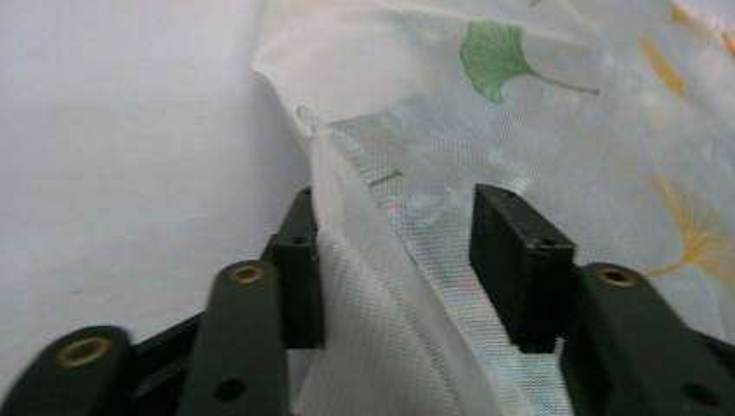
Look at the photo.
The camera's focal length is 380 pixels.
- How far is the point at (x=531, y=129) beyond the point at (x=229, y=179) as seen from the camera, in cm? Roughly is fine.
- ~6 centimetres
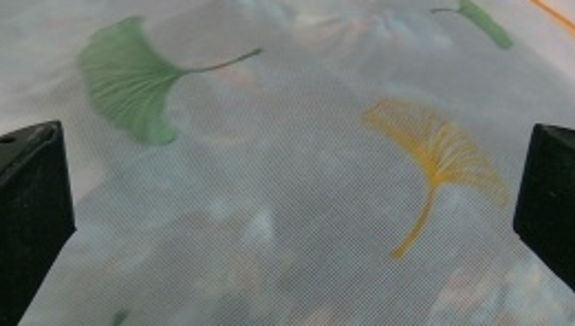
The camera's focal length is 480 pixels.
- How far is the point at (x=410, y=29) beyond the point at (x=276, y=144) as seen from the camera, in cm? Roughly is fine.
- ~7 centimetres
